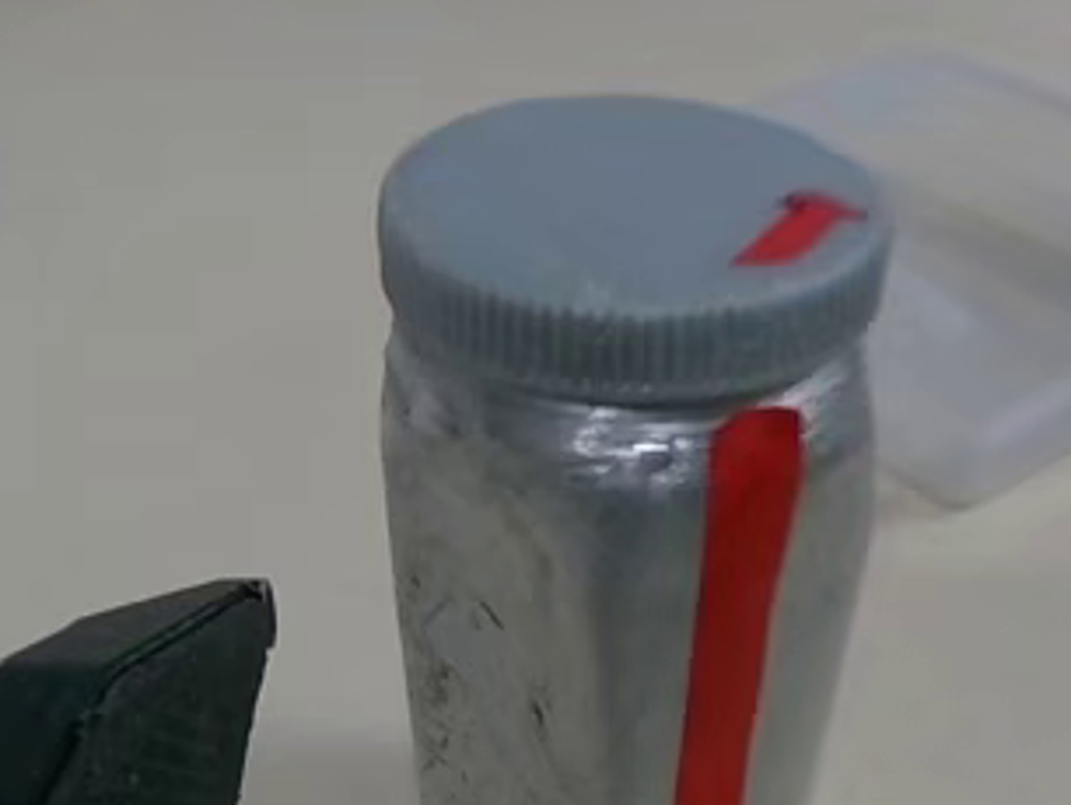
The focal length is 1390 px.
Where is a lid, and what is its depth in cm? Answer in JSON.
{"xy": [579, 246], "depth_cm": 11.3}
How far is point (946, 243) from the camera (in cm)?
35.5
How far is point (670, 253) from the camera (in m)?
0.113
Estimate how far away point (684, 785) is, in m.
0.139
